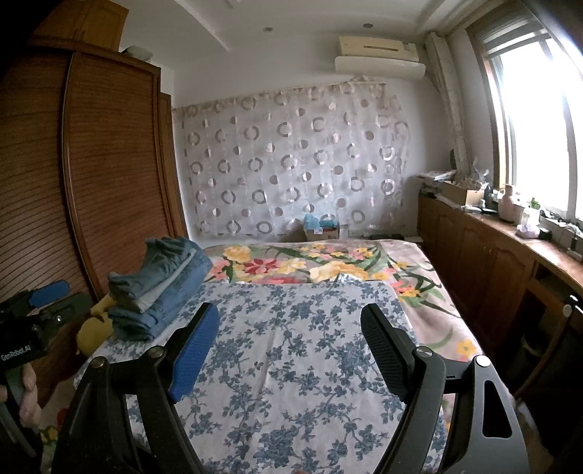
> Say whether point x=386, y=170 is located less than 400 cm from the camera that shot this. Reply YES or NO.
YES
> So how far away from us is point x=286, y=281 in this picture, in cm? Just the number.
108.7
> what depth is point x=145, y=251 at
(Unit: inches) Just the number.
42.2
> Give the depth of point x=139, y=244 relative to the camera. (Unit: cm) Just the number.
102.6
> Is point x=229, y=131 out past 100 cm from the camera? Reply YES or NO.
YES
